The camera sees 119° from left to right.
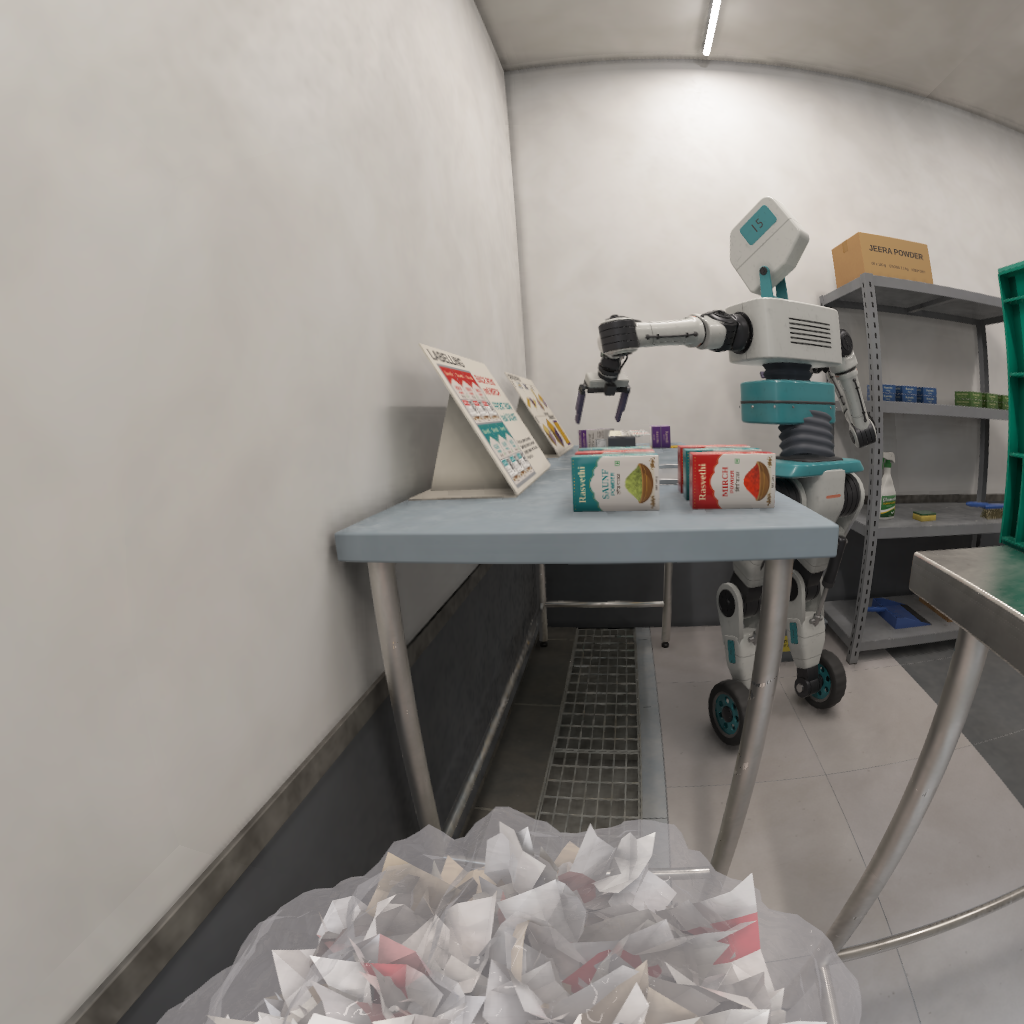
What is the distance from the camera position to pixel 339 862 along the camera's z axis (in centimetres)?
54.6

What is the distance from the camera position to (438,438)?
1034 millimetres

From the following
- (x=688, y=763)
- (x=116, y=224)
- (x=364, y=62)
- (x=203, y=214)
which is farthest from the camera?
(x=688, y=763)

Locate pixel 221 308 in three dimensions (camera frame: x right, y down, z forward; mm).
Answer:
(-293, -205, 408)

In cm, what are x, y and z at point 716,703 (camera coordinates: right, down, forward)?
(63.5, 59.5, 136.1)

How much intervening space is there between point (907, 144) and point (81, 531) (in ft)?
10.464

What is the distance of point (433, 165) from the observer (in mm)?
960

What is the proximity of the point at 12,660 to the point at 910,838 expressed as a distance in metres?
0.848

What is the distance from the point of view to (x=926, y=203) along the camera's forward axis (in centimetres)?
146.6

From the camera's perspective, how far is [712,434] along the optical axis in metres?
1.969

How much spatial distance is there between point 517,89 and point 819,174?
1495mm

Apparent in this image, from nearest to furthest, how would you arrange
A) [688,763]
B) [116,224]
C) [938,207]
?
[116,224], [688,763], [938,207]

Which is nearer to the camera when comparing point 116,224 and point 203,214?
point 116,224

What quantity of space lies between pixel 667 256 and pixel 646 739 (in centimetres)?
188.1

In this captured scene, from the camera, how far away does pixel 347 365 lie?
664 mm

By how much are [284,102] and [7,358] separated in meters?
0.492

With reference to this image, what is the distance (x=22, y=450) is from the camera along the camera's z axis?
0.703ft

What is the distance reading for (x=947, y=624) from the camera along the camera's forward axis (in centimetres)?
151.6

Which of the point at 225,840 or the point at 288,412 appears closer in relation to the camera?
the point at 225,840

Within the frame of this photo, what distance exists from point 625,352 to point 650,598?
139.6 cm

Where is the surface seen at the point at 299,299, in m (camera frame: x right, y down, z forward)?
(-0.266, -0.266, 0.539)

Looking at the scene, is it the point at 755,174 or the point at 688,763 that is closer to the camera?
the point at 688,763

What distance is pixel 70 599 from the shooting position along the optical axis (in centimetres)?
25.3
